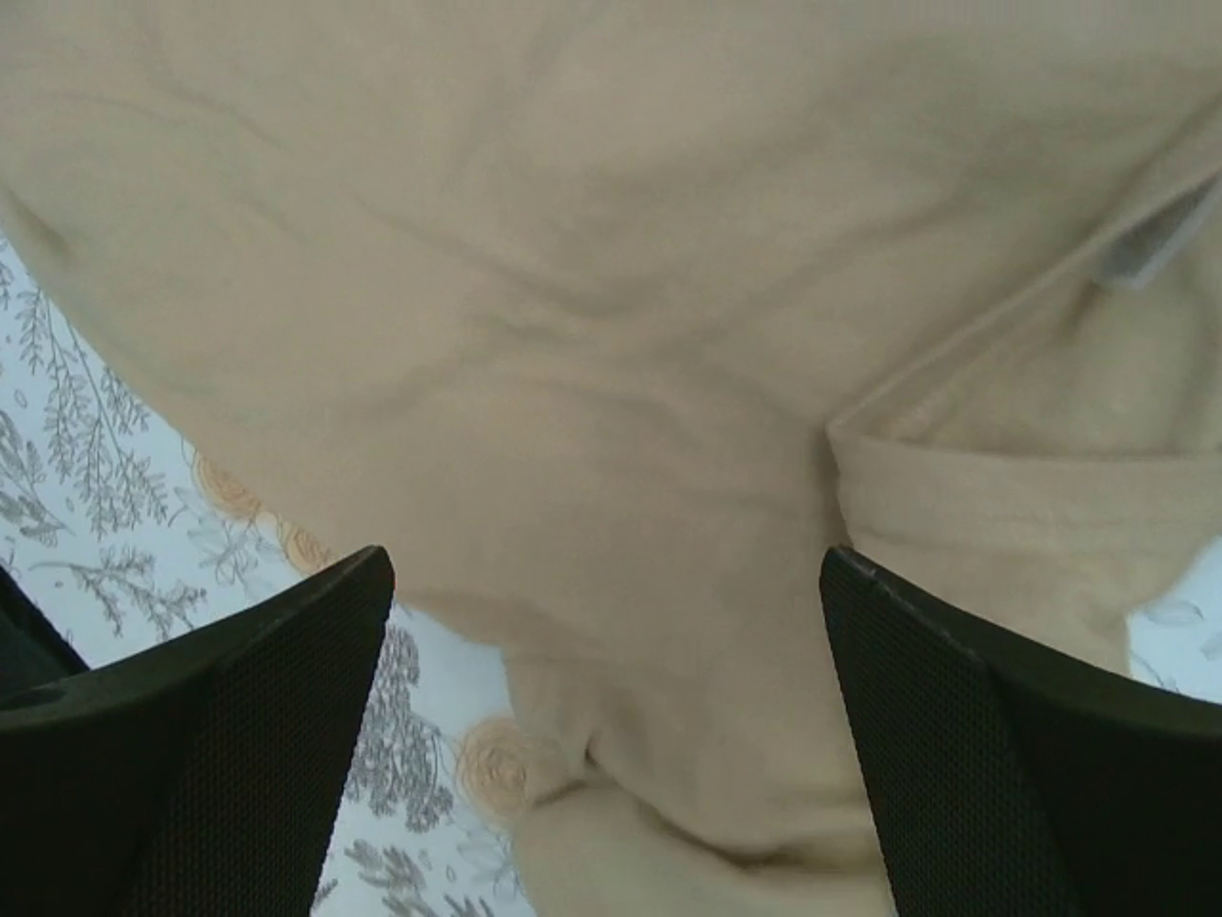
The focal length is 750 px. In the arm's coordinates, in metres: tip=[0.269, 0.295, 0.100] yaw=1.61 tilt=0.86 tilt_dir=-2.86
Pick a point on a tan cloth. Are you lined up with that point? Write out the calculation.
Tan cloth: pixel (524, 287)
Going straight down, the gripper lands at: (680, 517)
Gap right in the picture ≈ -0.050 m
Gap up in the picture ≈ 0.071 m
Picture right, in the arm's axes = (cos(yaw), sin(yaw)) = (cos(1.61), sin(1.61)) = (-0.039, 0.999)
Picture up, in the arm's axes = (-sin(yaw), cos(yaw)) = (-0.999, -0.039)
Move = gap right × picture right + gap up × picture up = -0.050 × (-0.039, 0.999) + 0.071 × (-0.999, -0.039) = (-0.069, -0.053) m
New position = tip + move = (0.269, 0.295) + (-0.069, -0.053) = (0.200, 0.242) m
Distance to move = √((-0.069)² + (-0.053)²) = 0.087 m
Lined up (within 0.02 m)? 0.087 ≥ 0.02, so no
